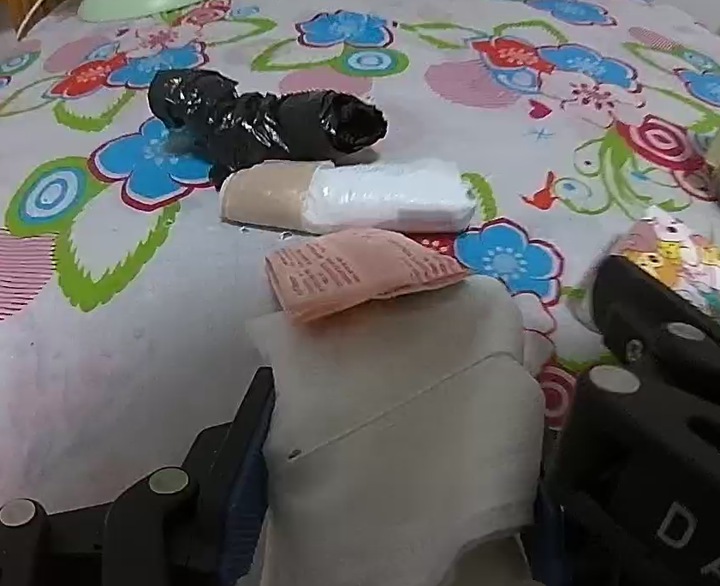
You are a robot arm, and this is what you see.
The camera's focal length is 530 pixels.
Which one is deeper in the image, the spot at pixel x=353, y=276 or the spot at pixel x=17, y=412?
Answer:
spot at pixel x=17, y=412
What depth would a depth sensor at the camera report for the spot at pixel x=639, y=58? Answer in cm. Digits only.
Answer:
33.4
From the camera, how far is the spot at pixel x=14, y=242? Answer in cm. Digits only.
Answer:
20.2
Report the depth value at the spot at pixel x=284, y=482. Answer in cm. Digits only.
Answer:
9.4
Find the distance between the spot at pixel x=579, y=50 and the camera. Answer in cm. Digits only.
Answer:
33.7
Tell me the distance from the viewpoint to the spot at pixel x=530, y=286. Answer in cm. Digits only.
Answer:
18.3
